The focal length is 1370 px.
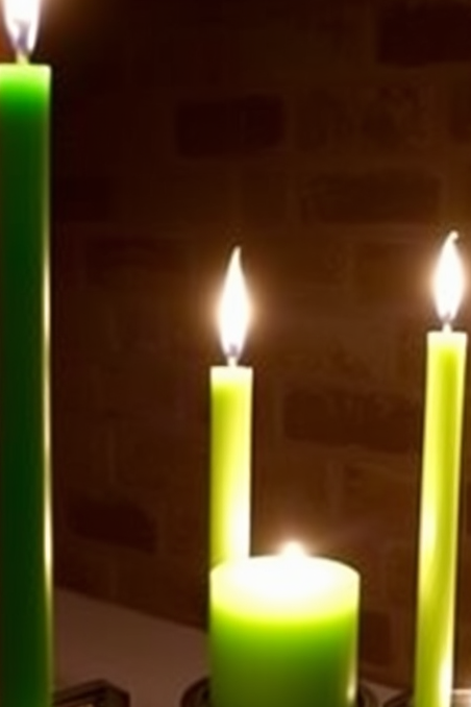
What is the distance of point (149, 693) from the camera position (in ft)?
4.60

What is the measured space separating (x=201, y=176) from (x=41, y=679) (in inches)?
52.3

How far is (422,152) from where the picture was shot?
4.92 ft

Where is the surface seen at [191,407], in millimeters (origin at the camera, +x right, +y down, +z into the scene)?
(-57, 69, 1748)

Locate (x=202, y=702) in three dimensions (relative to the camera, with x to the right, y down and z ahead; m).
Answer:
(-0.02, 0.17, 0.64)

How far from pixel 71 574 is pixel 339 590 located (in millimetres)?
1325

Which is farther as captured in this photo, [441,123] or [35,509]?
[441,123]

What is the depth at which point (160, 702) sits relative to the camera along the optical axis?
4.52 feet

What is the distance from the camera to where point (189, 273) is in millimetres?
1730

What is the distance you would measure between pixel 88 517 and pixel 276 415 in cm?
36

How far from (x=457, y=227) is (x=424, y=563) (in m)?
0.83

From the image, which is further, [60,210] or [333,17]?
[60,210]

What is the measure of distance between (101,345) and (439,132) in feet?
1.90

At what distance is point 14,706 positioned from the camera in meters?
0.42

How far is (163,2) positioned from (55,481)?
652 millimetres

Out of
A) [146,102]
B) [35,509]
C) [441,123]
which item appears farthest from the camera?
[146,102]

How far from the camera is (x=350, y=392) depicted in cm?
158

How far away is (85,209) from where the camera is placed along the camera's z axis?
1.85 meters

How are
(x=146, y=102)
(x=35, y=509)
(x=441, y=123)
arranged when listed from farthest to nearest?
(x=146, y=102) → (x=441, y=123) → (x=35, y=509)

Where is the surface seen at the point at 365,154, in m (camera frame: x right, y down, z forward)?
(0.15, -0.22, 1.55)

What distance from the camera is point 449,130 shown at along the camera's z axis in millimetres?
1476

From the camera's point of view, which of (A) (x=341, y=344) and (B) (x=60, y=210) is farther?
(B) (x=60, y=210)

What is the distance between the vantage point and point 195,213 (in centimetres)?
172
